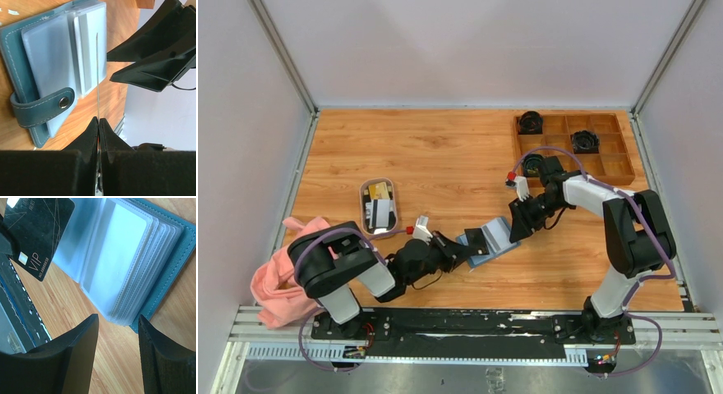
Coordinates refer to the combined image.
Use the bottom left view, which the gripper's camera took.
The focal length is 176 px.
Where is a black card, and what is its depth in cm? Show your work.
Pixel: (40, 234)
Opposite edges: (3, 217), (59, 241)
Apparent span = √((59 - 3)² + (241 - 217)²) = 61 px
Real span ≈ 5.4 cm
Depth = focal length · real span / apparent span = 176 · 5.4 / 61 = 15.6 cm
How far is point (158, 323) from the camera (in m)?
0.160
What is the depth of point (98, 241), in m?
0.151
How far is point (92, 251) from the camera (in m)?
0.159
